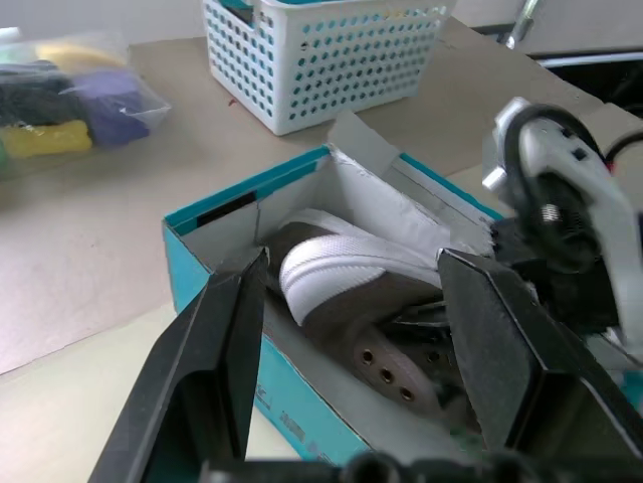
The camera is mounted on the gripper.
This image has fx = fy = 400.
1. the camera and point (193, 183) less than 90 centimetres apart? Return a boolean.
true
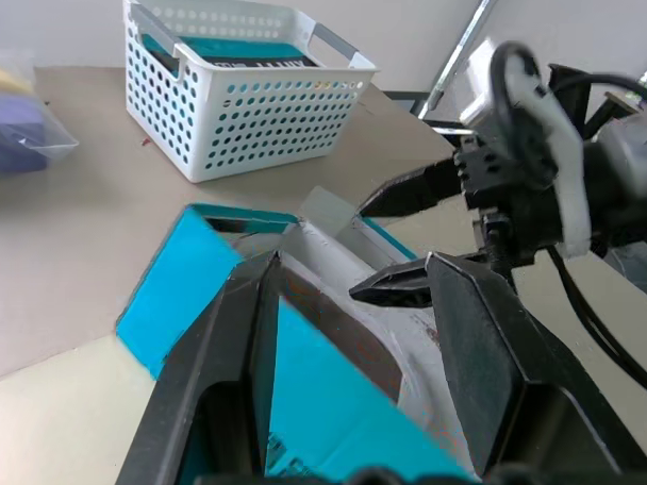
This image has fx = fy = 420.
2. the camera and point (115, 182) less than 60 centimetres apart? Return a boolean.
true
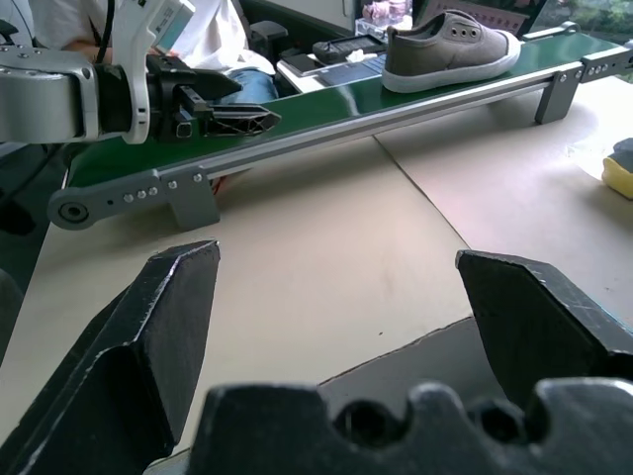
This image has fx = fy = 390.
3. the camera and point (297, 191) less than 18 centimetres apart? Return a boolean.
false
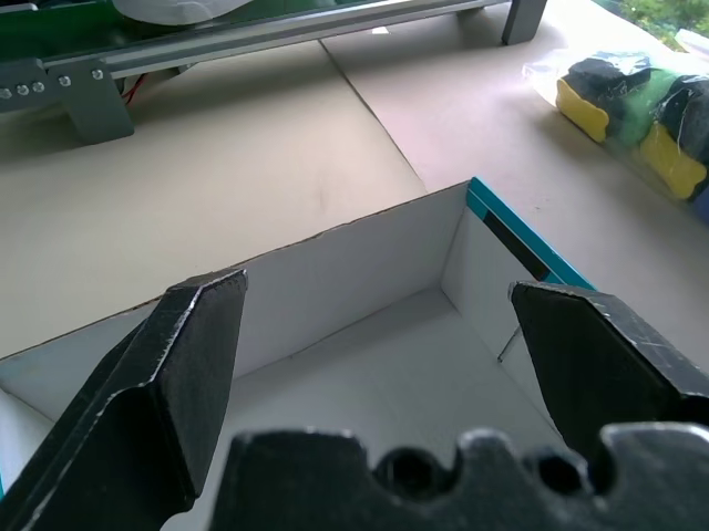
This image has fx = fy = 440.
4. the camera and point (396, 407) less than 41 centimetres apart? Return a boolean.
true
